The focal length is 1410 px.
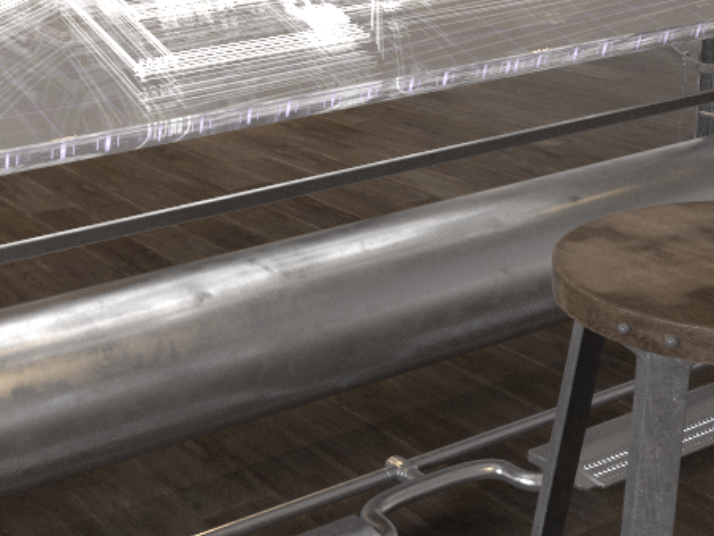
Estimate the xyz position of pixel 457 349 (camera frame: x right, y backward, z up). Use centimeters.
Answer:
(12, -179, -10)

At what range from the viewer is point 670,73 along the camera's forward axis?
4.18 meters

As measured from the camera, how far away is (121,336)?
59.3 inches

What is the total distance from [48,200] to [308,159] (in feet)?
2.13

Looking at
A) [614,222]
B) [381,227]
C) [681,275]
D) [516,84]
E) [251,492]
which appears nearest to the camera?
[681,275]

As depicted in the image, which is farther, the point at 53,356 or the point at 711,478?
the point at 711,478

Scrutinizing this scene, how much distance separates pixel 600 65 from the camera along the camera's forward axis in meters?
4.32

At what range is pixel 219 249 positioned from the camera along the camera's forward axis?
110 inches

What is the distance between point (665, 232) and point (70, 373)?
629 millimetres

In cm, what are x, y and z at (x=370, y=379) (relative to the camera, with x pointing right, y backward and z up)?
(2, -173, -13)

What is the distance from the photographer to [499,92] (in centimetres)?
402

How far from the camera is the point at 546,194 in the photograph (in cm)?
187

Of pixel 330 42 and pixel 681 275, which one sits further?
pixel 330 42

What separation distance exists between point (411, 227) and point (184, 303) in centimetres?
34

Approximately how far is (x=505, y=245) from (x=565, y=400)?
1.70 ft

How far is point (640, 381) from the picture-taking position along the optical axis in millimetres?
1074

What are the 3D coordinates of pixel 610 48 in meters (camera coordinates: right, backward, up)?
(0.27, -1.50, 0.23)

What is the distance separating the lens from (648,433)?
1.07 metres

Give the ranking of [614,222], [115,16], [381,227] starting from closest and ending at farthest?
[614,222]
[115,16]
[381,227]

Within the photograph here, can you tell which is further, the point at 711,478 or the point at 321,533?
the point at 711,478

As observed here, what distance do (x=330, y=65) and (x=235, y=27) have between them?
0.11 m

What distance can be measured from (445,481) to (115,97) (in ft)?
2.49

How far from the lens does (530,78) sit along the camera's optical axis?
419cm
